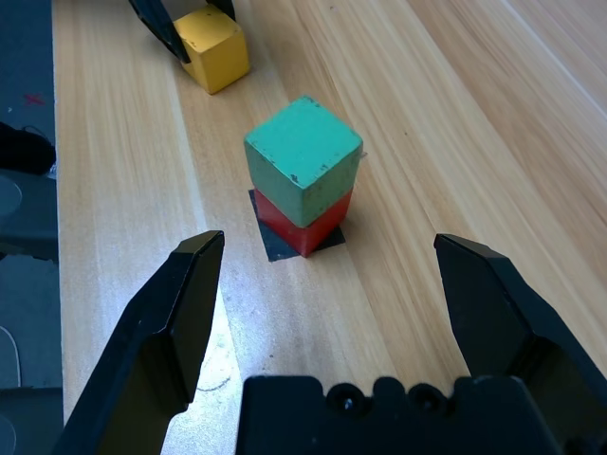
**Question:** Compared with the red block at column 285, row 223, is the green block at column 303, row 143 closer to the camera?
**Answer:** Yes.

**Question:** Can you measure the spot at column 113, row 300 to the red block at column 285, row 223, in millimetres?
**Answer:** That's roughly 108 millimetres.

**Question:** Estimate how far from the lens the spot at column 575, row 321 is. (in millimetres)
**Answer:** It's 200 millimetres away.

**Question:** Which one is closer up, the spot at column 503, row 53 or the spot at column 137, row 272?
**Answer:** the spot at column 137, row 272

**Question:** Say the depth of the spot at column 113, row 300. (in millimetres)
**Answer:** 213 millimetres or so.

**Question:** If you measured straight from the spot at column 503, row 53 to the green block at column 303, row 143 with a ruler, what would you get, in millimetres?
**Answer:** It comes to 239 millimetres.

